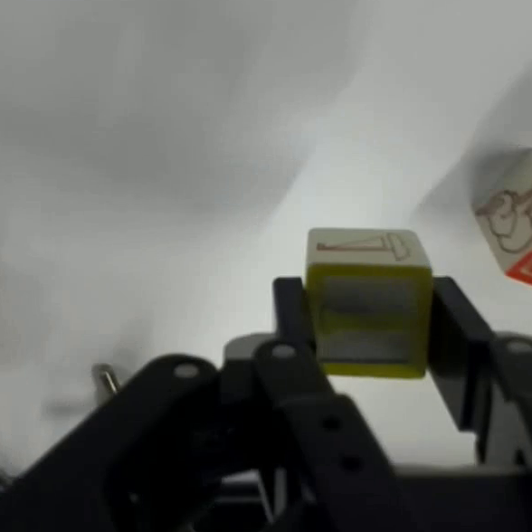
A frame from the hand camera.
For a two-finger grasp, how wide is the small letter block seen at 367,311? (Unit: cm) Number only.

2.9

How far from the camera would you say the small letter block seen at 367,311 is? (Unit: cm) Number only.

16.0

